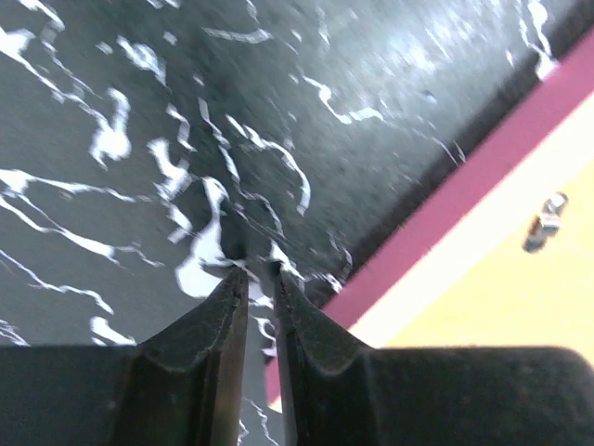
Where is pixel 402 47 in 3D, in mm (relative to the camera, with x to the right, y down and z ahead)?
(30, -50, 117)

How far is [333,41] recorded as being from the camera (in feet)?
0.370

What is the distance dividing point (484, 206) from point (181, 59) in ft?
0.321

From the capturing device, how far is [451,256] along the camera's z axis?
133mm

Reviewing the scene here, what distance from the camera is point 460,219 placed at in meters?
0.127

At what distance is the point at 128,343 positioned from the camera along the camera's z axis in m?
0.157

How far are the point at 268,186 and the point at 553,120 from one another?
83 millimetres

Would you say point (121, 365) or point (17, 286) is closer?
point (121, 365)

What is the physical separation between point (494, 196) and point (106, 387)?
0.120m

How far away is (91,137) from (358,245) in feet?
0.317

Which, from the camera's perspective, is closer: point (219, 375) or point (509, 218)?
point (219, 375)

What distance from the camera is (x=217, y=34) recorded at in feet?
0.351

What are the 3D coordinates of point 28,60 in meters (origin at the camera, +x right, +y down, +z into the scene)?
(-0.072, -0.044, 0.102)

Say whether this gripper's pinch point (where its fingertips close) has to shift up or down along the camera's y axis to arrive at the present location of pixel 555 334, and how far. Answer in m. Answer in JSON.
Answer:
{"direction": "down", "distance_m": 0.028}

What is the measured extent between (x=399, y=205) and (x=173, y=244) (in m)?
0.080

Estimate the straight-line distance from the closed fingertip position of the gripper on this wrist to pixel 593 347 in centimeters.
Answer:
15.4

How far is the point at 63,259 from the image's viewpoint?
0.133 metres

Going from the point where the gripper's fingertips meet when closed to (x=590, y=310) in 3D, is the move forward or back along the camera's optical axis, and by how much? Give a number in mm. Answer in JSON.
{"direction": "forward", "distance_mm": 25}

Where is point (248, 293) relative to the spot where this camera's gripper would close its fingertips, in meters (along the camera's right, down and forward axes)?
(-0.004, 0.007, 0.003)

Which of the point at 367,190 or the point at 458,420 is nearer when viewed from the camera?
the point at 458,420

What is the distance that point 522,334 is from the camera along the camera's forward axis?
17.4 cm

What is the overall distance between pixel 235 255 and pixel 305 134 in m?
0.050

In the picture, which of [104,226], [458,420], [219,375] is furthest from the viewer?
[104,226]

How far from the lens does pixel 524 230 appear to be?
0.146 meters

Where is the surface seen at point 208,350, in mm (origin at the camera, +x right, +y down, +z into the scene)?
(-17, 24, 74)

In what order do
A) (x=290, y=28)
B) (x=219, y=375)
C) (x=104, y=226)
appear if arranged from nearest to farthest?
(x=219, y=375) < (x=290, y=28) < (x=104, y=226)

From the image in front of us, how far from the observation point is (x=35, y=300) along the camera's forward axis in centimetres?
14.0
